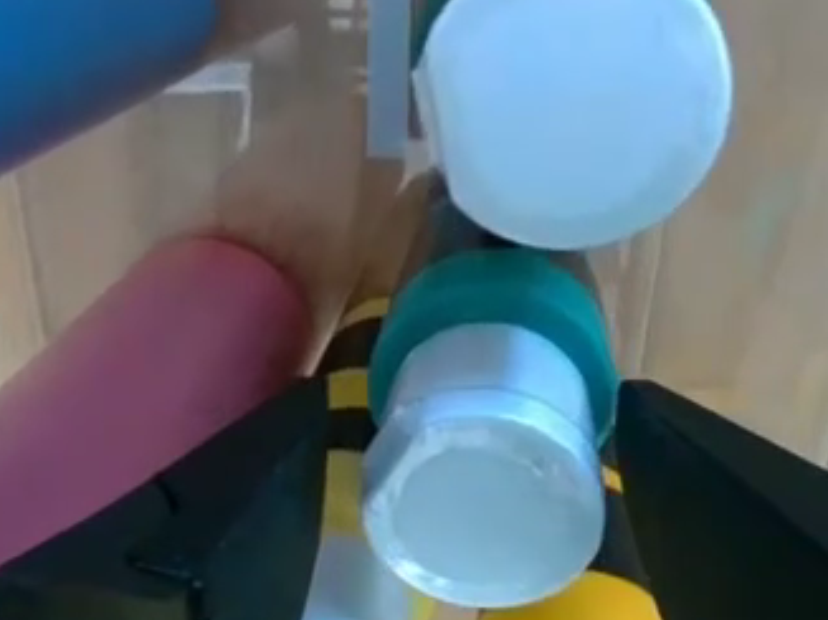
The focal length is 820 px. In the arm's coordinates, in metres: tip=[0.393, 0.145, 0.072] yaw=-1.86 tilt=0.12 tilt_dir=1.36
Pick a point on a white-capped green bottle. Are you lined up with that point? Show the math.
White-capped green bottle: at (484, 492)
Where the gripper would land: (470, 414)
Gap right in the image ≈ 0.002 m
Gap up in the image ≈ 0.005 m (measured in the arm's xy plane; from this camera angle, the point appears below the landing spot)
Image right, in the arm's axes = (cos(yaw), sin(yaw)) = (cos(-1.86), sin(-1.86)) = (-0.285, -0.958)
Image up, in the arm's axes = (-sin(yaw), cos(yaw)) = (0.958, -0.285)
Move = gap right × image right + gap up × image up = 0.002 × (-0.285, -0.958) + 0.005 × (0.958, -0.285) = (0.004, -0.003) m
Target = tip + move = (0.393, 0.145) + (0.004, -0.003) = (0.397, 0.142) m
Distance to move = √(0.004² + (-0.003)²) = 0.005 m
Lined up (within 0.02 m)? 0.005 < 0.02, so yes
